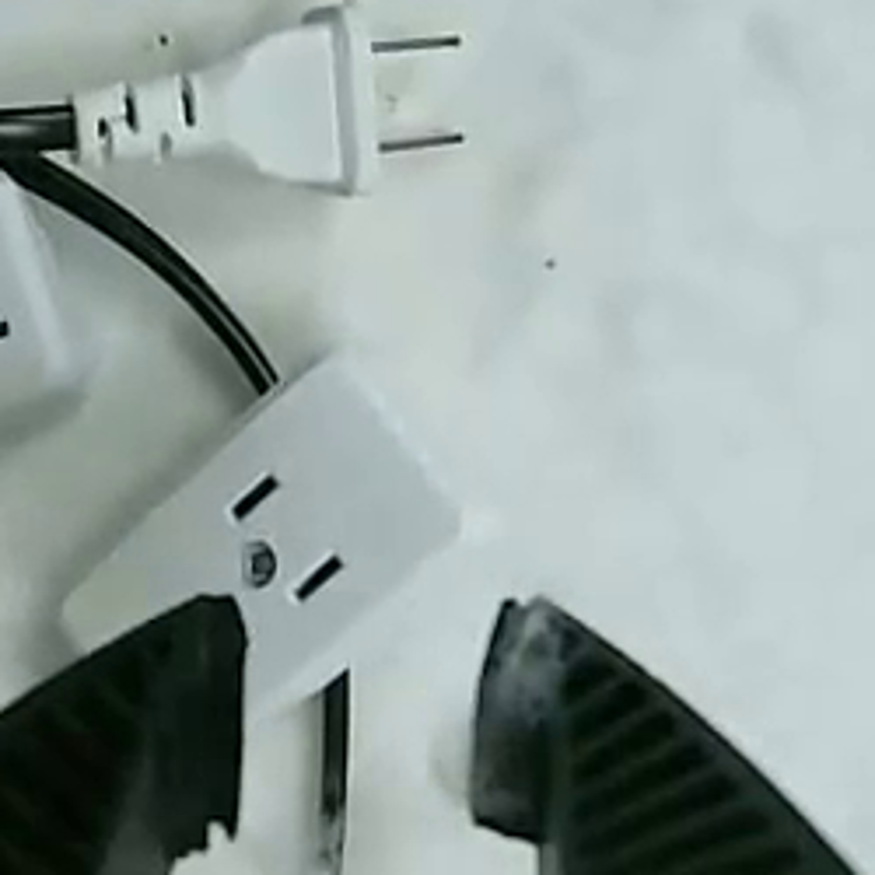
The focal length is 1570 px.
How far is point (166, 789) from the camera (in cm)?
12.2
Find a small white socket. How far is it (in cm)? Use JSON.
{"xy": [260, 519], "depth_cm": 17.4}
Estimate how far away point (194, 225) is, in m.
0.20
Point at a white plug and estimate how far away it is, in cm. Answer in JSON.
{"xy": [246, 110], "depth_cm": 18.8}
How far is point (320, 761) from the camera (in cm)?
19.6
